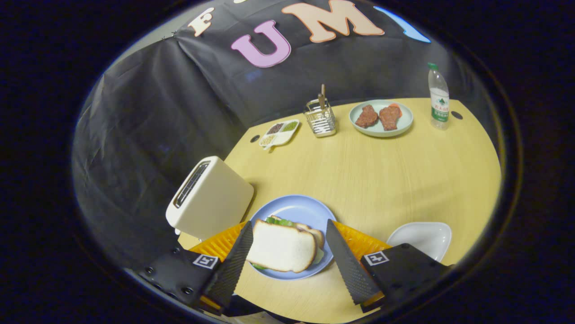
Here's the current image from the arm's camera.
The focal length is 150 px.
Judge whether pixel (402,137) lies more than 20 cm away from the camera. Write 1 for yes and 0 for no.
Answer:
1
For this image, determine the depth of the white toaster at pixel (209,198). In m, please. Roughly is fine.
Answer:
0.29 m.
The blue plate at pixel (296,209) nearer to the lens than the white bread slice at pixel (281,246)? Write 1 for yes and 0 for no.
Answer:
0
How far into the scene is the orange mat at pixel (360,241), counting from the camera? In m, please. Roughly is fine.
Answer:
0.09 m.
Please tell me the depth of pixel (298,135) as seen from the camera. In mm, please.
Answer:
518 mm.
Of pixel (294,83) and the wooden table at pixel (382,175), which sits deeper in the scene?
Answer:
Pixel (294,83).
